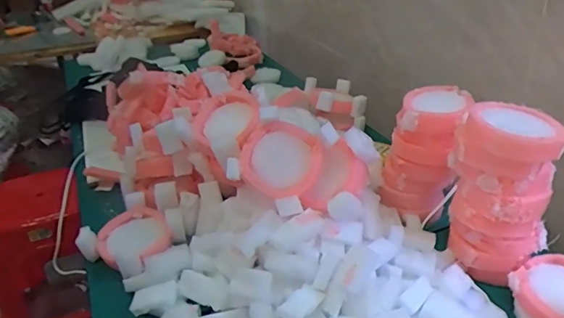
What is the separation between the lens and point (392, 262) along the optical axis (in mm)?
571

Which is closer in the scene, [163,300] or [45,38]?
[163,300]

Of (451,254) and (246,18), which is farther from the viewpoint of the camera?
(246,18)

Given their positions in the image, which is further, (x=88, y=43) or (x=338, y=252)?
(x=88, y=43)

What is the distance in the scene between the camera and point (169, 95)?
0.862 meters

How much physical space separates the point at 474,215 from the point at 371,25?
2.472 ft

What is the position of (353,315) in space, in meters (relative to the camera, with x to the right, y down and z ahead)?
(0.079, 0.173, 0.515)

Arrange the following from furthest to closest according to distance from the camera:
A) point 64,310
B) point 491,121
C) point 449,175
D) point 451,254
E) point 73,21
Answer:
point 73,21 > point 64,310 > point 449,175 > point 451,254 > point 491,121

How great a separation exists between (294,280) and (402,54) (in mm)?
796

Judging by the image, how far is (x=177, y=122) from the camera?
2.091ft

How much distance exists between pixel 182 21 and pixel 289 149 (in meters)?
1.420

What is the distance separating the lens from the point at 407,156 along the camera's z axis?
66.5 cm

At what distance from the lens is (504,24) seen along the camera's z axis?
0.832m

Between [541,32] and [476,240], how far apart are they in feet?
1.274

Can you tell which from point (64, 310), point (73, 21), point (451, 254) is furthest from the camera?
point (73, 21)

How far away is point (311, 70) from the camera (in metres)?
1.707

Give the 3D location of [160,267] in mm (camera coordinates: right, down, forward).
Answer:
(-151, 135, 577)

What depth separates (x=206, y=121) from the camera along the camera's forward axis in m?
0.693

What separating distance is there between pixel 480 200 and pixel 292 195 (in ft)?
0.725

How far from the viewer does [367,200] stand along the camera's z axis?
2.023 ft

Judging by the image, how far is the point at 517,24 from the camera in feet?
2.619

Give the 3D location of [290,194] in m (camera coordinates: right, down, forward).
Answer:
(0.010, 0.044, 0.570)

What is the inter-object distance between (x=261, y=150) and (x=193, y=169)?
0.156 metres
